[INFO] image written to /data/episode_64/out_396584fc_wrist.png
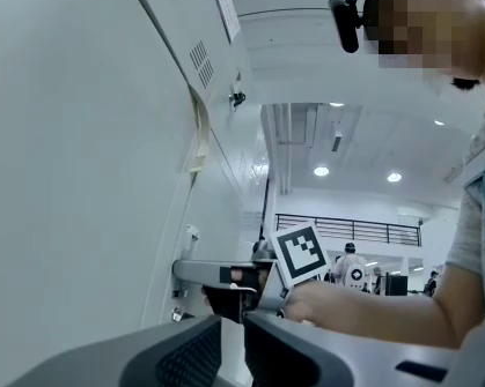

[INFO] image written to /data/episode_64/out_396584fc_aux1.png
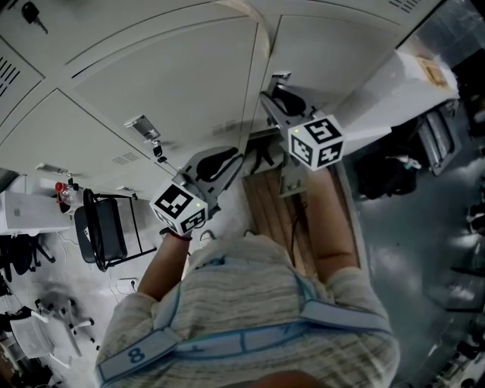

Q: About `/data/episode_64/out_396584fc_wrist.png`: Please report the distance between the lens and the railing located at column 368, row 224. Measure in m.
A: 5.00m
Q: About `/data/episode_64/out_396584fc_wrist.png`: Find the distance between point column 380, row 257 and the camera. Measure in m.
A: 4.48m
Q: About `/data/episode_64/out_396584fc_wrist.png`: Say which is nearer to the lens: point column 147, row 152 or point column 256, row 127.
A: point column 147, row 152
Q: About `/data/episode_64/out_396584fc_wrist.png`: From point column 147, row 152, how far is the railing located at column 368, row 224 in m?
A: 6.47m
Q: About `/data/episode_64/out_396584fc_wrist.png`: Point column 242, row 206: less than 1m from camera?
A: yes
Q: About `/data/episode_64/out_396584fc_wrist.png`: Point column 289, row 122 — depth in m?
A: 4.08m
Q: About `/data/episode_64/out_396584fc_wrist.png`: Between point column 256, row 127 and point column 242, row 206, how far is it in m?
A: 0.34m
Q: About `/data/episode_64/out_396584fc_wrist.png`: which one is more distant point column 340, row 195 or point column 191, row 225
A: point column 340, row 195
